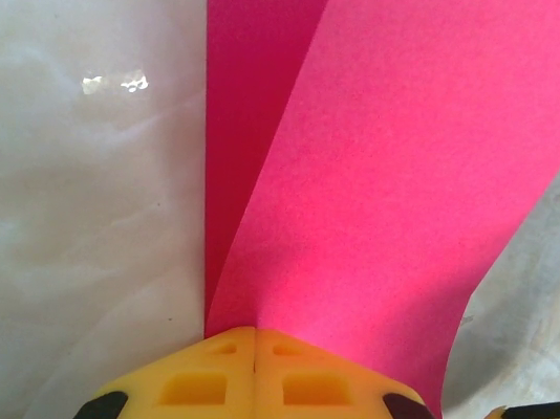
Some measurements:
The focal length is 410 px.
The estimated depth of the point at (262, 327) from the camera is 3.7 inches.
Seen from the camera, the point at (469, 141) lies further off than the point at (249, 306) by about 1.0 inches.
From where the picture was taken, the point at (433, 214) is about 4.6 inches away.
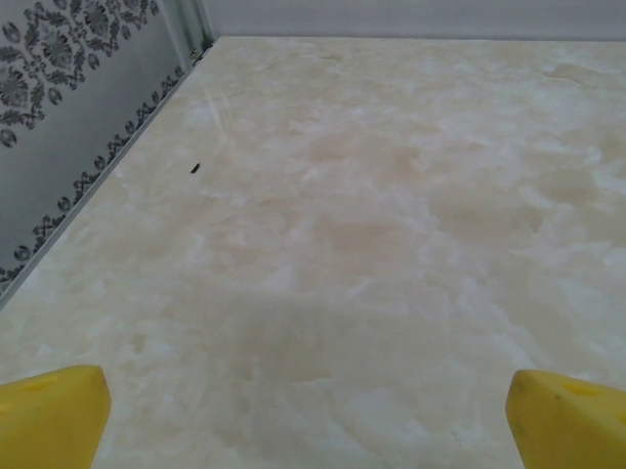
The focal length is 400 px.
The estimated depth of the point at (33, 123) from the camera is 13.0 inches.
Seen from the camera, the point at (85, 192) lies further off than the point at (189, 287) by about 4.3 inches.
From where the picture was taken, the point at (295, 167) is about 12.5 inches away.
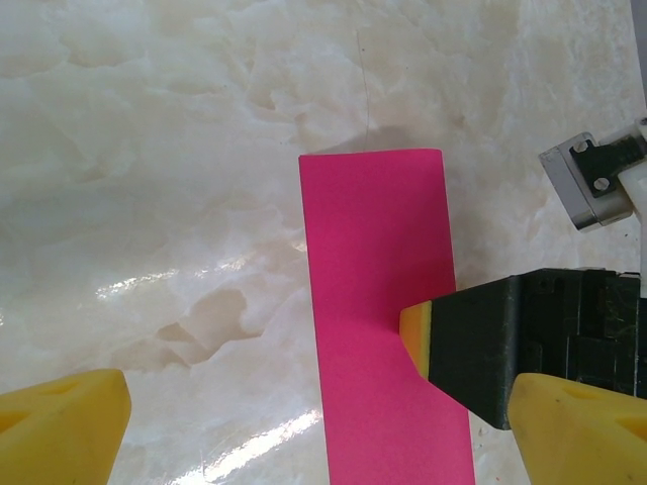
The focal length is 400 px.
The estimated depth of the point at (36, 92) from the camera is 5.7 inches.
From where the picture was taken, the point at (376, 355) is about 8.9 inches away.
